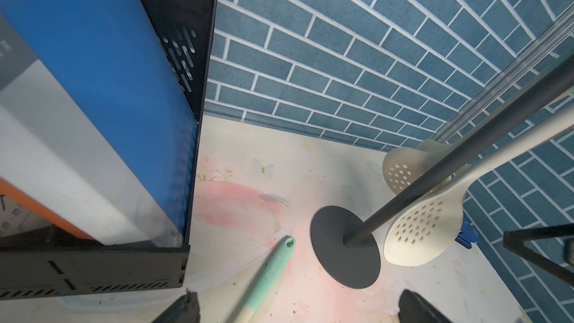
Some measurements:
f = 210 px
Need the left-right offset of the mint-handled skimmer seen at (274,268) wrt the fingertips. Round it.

left by 3 cm

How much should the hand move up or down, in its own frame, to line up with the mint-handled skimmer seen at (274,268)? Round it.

down by 14 cm

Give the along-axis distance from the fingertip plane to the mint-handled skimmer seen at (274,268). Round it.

around 14 cm

